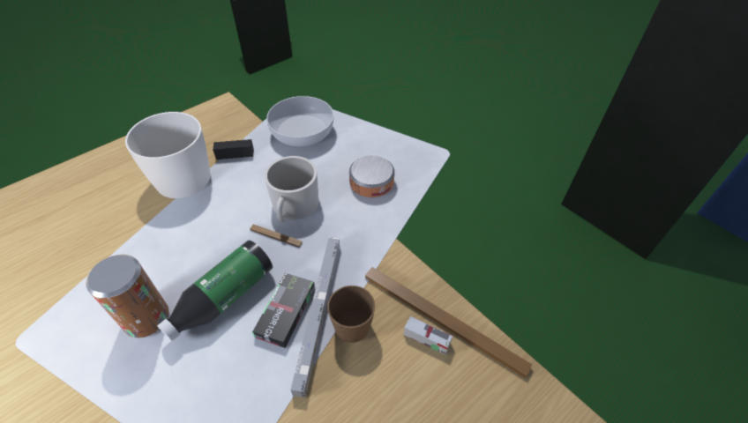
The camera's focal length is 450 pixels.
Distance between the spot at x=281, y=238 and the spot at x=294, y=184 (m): 0.12 m
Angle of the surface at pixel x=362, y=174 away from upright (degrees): 90 deg
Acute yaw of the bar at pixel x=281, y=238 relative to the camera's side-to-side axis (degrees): 22 deg
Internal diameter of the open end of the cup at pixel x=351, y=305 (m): 0.06 m
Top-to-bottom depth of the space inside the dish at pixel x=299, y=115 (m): 0.04 m
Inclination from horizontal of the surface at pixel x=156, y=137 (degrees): 84 deg
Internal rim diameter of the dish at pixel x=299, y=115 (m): 0.13 m
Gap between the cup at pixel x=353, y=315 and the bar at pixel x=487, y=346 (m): 0.05 m
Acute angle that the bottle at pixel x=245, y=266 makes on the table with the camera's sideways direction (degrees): 51 deg
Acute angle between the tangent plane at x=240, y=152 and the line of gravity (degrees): 2 deg
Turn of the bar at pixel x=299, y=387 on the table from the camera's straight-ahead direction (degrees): 7 deg
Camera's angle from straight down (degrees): 41 deg
